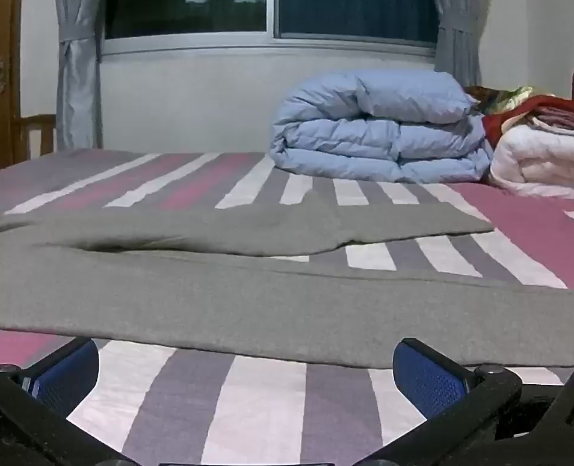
distance camera the point at (178, 192)
Use centimetres.
Answer:
~85.7 cm
Of the point at (504, 236) and the spot near (248, 299), which lies nearer to the camera?
Answer:
the spot near (248, 299)
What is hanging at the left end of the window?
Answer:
A grey-blue curtain.
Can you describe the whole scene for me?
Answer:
A gripper looks out over a bed covered with a striped sheet, with a grey piece of fabric spread across it. Folded bedding is piled towards the back on the right. Behind the bed is a pale wall with a window and curtains.
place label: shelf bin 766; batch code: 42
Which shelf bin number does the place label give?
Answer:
Shelf bin 766.
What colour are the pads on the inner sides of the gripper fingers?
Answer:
The pads on the gripper fingers are blue.
